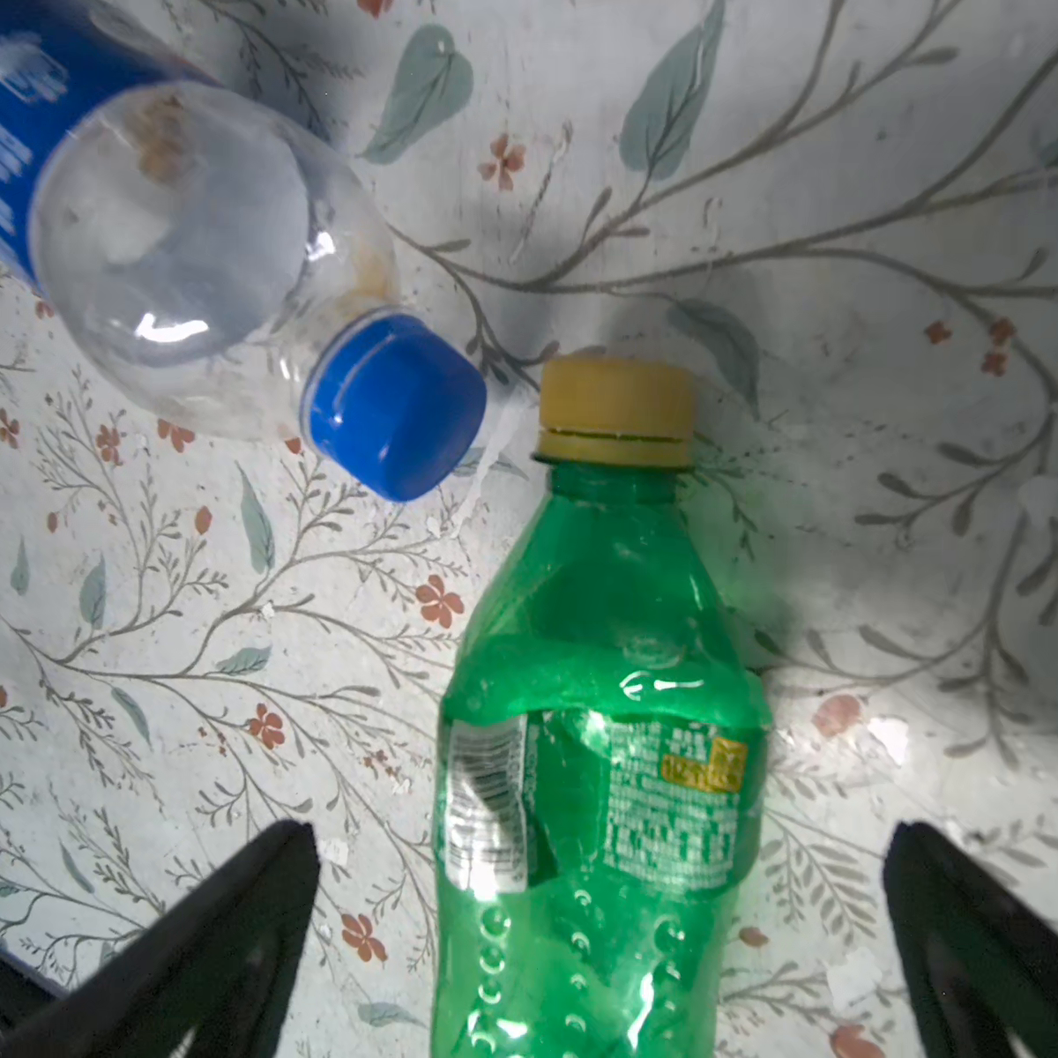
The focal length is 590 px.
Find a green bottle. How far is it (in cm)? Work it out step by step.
Location: (592, 733)
Edges: (442, 706), (770, 721)
Span in pixels = sqrt((770 - 442)^2 + (721 - 706)^2) = 328 px
Physical span ≈ 6.0 cm
Depth = focal length * physical span / span in pixels = 590 * 6.0 / 328 = 10.8 cm
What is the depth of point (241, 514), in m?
0.183
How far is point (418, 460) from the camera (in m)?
0.110
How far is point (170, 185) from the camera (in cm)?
9.9
